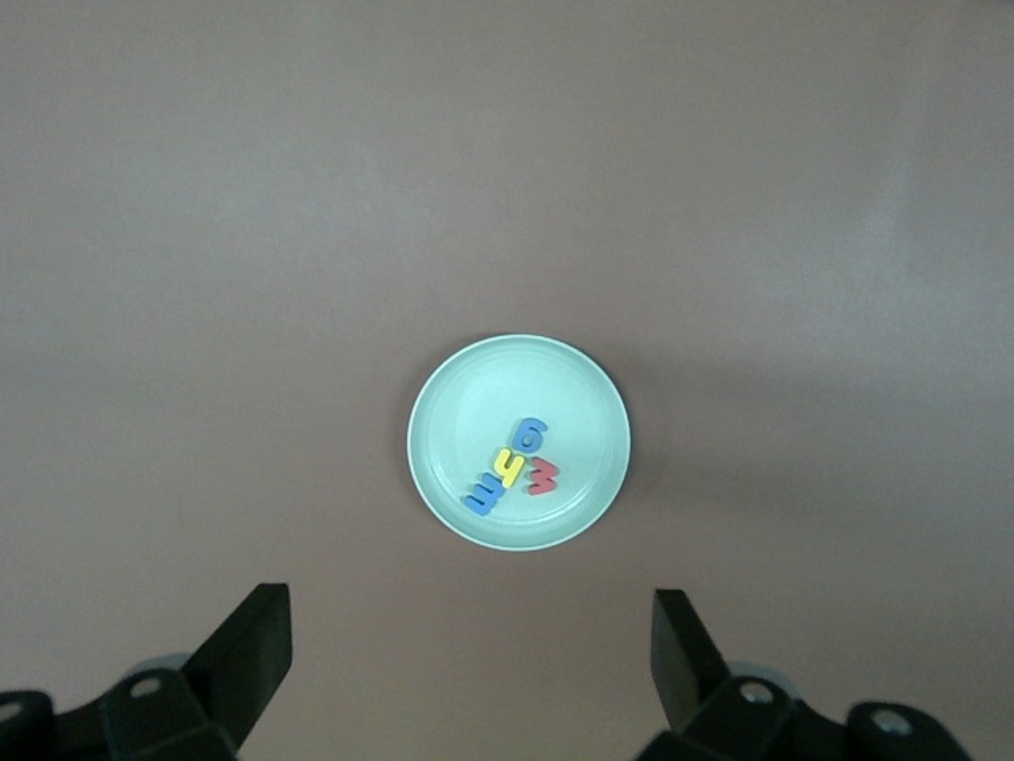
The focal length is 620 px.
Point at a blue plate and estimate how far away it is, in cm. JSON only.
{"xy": [518, 427], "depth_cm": 56.9}
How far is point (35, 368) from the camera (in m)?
0.560
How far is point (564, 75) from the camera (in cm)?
52.7
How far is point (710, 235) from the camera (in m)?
0.549
